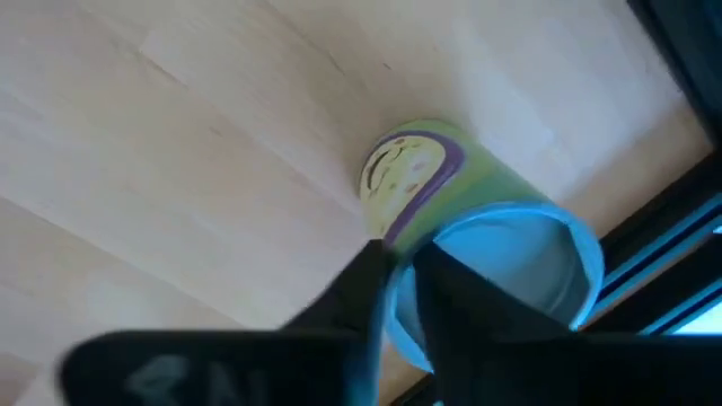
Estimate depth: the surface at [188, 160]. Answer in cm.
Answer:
15.9 cm.
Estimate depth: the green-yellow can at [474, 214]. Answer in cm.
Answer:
10.0 cm.
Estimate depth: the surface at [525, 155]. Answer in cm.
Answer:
17.4 cm.
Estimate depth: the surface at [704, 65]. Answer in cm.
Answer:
15.6 cm.
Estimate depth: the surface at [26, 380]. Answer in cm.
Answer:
20.5 cm.
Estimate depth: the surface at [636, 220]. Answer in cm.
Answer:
19.6 cm.
